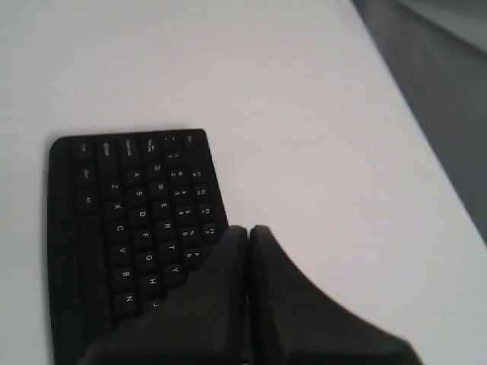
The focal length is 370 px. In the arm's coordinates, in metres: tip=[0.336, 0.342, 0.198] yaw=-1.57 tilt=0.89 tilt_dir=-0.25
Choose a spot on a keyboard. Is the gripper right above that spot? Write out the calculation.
Keyboard: at (130, 220)
Spot straight below the gripper: (158, 332)
Gap right in the picture ≈ -0.036 m
Gap up in the picture ≈ 0.082 m
Picture right, in the arm's axes = (cos(yaw), sin(yaw)) = (cos(-1.57), sin(-1.57)) = (0.001, -1.000)
Picture up, in the arm's axes = (-sin(yaw), cos(yaw)) = (1.000, 0.001)
Move = gap right × picture right + gap up × picture up = -0.036 × (0.001, -1.000) + 0.082 × (1.000, 0.001) = (0.082, 0.036) m
Target = tip + move = (0.336, 0.342) + (0.082, 0.036) = (0.418, 0.378) m
Length of the move = √(0.082² + 0.036²) = 0.090 m
Lined up (within 0.02 m)? 0.090 ≥ 0.02, so no
